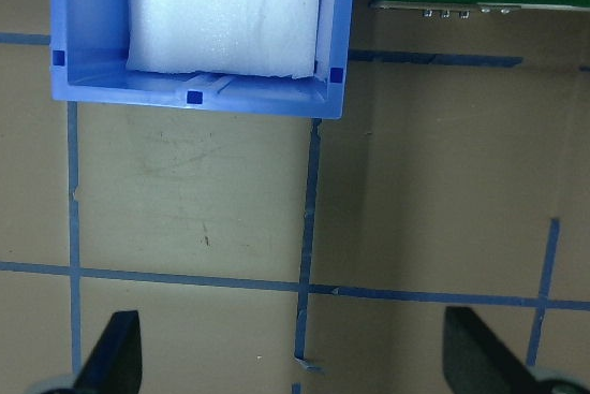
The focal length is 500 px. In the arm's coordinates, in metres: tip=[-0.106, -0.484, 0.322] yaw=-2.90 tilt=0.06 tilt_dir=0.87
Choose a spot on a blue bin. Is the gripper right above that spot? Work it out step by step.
Blue bin: at (90, 23)
Where the gripper would land: (281, 151)
Gap right in the picture ≈ -0.142 m
Gap up in the picture ≈ 0.118 m
Picture right, in the arm's axes = (cos(yaw), sin(yaw)) = (cos(-2.90), sin(-2.90)) = (-0.971, -0.239)
Picture up, in the arm's axes = (-sin(yaw), cos(yaw)) = (0.239, -0.971)
Move = gap right * picture right + gap up * picture up = -0.142 * (-0.971, -0.239) + 0.118 * (0.239, -0.971) = (0.166, -0.081) m
Goal = tip + move = (-0.106, -0.484) + (0.166, -0.081) = (0.060, -0.565) m
Length of the move = sqrt(0.166^2 + (-0.081)^2) = 0.185 m
Lined up (within 0.02 m)? 0.185 >= 0.02, so no
